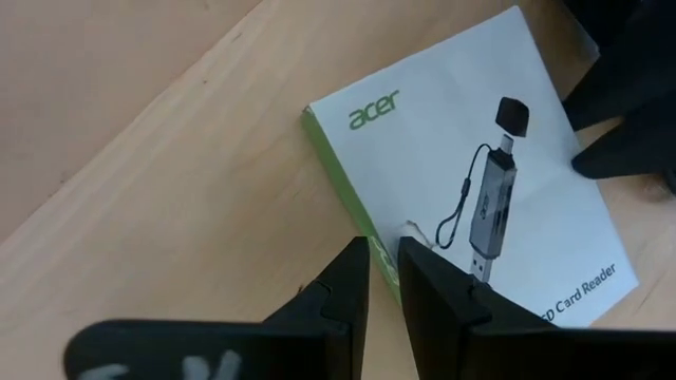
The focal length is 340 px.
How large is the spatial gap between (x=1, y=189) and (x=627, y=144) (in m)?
0.176

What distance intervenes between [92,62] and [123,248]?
0.048 meters

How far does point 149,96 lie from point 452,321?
8.9 centimetres

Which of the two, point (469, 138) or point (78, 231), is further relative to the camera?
point (469, 138)

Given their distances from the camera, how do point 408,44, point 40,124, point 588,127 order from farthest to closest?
1. point 588,127
2. point 408,44
3. point 40,124

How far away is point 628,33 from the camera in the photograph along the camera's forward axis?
10.9cm

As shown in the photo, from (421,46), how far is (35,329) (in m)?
0.130

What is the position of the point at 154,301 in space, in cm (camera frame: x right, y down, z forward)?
(-4.9, 2.8, 8.9)

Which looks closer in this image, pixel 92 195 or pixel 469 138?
pixel 92 195

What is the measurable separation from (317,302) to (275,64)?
6.6cm

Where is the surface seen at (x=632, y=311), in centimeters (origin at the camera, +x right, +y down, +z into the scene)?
(10.9, 4.4, 12.7)

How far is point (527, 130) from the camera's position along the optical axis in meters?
0.111

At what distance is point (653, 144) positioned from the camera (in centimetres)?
10.6

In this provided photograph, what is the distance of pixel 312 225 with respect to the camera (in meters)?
0.100

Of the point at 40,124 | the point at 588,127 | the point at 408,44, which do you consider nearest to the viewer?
the point at 40,124

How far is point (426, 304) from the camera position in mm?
77

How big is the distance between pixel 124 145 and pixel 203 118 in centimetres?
2.1

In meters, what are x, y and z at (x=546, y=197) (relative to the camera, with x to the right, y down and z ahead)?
(0.069, 0.001, 0.114)

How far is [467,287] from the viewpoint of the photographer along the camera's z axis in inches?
2.81

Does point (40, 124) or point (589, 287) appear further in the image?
point (589, 287)

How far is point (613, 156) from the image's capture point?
4.38 inches

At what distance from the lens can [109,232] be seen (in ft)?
0.285

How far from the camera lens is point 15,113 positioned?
82 millimetres
